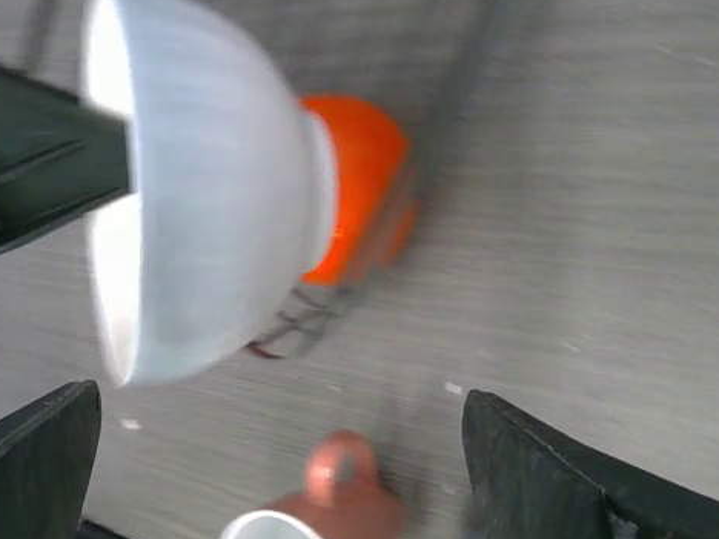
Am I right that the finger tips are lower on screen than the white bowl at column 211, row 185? yep
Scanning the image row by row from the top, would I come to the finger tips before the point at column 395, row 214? nope
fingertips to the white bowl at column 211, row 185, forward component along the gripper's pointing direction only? 5.6 centimetres
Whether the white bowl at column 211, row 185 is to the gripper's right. nope
